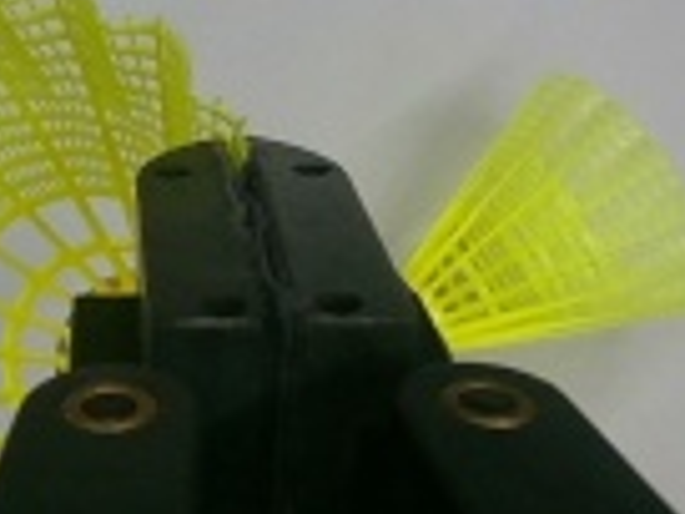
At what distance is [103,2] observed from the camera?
27.1 cm

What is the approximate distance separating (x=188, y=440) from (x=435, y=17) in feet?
0.792

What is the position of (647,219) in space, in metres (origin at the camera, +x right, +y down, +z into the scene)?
(0.063, -0.008, 0.246)

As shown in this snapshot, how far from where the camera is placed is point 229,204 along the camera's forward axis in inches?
4.54

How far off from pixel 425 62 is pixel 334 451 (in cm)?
22.1

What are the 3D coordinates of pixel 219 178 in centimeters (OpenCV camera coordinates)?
(-1.4, -0.9, 12.4)

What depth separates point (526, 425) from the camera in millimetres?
81

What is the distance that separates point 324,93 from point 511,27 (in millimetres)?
58

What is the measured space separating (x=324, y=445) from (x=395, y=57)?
218mm

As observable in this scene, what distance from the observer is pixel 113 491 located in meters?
0.069

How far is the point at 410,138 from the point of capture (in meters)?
0.293

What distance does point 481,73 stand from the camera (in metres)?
0.303

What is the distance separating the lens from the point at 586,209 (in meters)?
0.248

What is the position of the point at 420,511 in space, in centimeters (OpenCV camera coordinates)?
(0.5, 1.8, 7.9)

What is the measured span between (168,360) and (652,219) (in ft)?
0.581

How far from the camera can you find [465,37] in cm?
30.4

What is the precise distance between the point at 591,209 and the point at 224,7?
10.5 centimetres

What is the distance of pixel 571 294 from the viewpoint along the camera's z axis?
25.3cm
